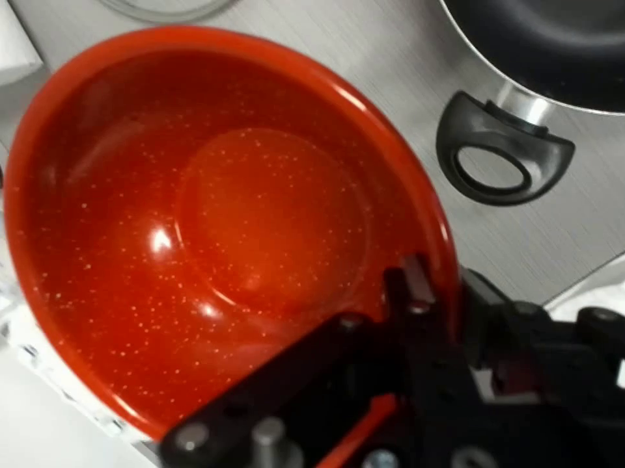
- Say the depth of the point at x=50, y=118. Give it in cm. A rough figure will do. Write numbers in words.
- Sixteen centimetres.
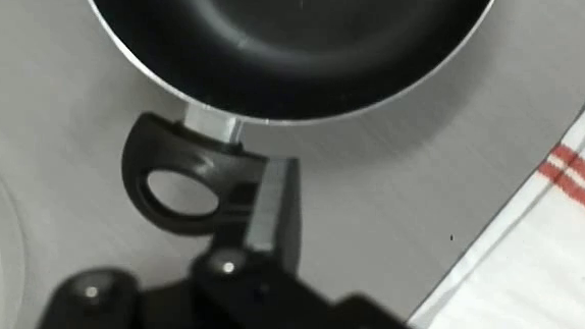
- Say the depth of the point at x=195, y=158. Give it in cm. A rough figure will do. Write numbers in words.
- Forty-one centimetres.
